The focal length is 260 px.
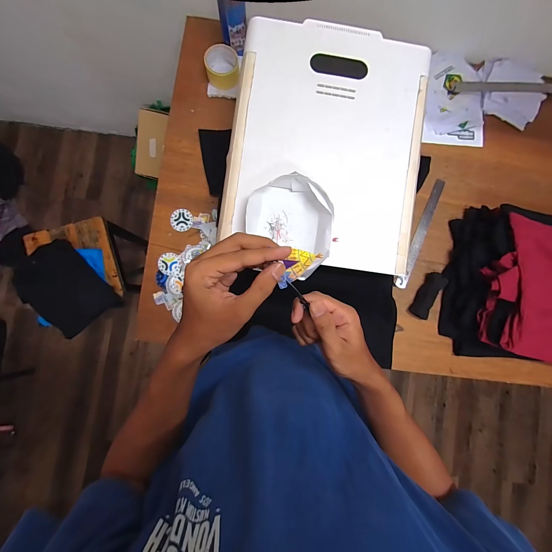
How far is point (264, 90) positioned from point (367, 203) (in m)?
0.318

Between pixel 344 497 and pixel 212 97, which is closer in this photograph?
pixel 344 497

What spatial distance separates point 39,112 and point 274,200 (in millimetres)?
1843

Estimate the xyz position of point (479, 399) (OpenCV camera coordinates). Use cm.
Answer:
(115.5, 69.9, 148.7)

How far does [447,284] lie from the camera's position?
70.0 cm

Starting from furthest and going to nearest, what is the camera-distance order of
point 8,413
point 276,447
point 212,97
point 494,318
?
1. point 8,413
2. point 212,97
3. point 494,318
4. point 276,447

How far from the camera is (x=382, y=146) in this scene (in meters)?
0.552

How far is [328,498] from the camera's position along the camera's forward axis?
241 millimetres

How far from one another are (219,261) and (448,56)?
3.134ft

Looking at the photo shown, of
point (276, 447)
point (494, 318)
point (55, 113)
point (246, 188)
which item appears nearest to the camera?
point (276, 447)

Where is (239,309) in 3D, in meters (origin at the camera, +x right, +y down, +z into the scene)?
(-0.035, 0.033, 0.253)

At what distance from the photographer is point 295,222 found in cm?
53.4

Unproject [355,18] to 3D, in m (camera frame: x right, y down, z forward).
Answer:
(0.265, -0.856, 0.872)

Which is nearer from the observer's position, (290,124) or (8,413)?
(290,124)

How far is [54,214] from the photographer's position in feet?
4.701

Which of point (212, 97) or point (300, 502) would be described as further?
point (212, 97)

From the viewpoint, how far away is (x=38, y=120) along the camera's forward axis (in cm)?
153.3

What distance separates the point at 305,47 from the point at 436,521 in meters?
0.784

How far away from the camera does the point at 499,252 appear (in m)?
0.614

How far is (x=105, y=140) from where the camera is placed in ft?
4.968

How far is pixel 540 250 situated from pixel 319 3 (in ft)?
3.271

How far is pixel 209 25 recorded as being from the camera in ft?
2.364

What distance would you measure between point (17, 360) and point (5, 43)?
1.579m
